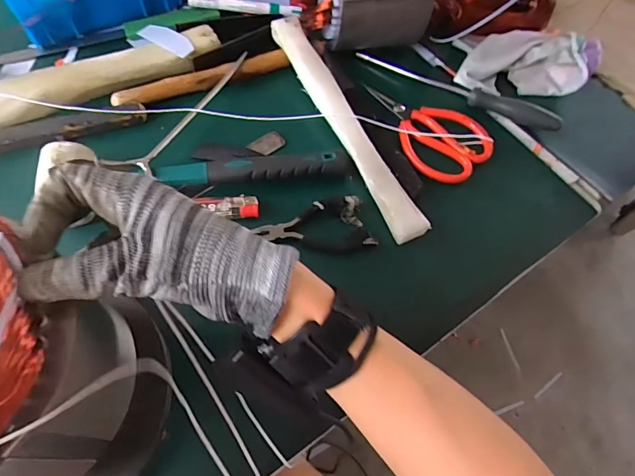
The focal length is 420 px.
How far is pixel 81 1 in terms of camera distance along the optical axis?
48.6 cm

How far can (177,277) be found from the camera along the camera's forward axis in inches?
8.31

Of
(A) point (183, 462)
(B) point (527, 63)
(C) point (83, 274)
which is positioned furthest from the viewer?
(B) point (527, 63)

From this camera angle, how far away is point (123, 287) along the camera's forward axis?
0.210 meters

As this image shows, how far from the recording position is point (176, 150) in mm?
451

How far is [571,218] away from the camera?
418 millimetres

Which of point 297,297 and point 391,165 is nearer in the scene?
point 297,297

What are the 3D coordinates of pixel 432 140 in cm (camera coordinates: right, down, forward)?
(12.5, -10.6, 45.9)

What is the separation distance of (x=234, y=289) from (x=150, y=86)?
343 millimetres

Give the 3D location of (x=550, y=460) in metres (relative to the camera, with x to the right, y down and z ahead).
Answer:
(0.627, 0.598, 1.131)

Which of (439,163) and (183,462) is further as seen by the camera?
(439,163)

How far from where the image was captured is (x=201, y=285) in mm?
215

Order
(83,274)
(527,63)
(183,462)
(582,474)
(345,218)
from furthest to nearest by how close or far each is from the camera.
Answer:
(582,474) > (527,63) > (345,218) > (183,462) > (83,274)

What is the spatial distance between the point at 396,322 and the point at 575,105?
40.7cm

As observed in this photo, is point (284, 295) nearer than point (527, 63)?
Yes

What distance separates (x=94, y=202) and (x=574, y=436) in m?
1.218

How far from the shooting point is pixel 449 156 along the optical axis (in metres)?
0.447

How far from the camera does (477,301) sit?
17.11 inches

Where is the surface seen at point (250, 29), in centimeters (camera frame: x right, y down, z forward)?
(-8.0, -25.0, 50.3)

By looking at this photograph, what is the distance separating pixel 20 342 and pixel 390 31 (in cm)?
46.1

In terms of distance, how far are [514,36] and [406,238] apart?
301mm

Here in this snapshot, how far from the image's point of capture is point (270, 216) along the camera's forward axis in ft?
1.339

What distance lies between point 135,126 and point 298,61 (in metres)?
0.195
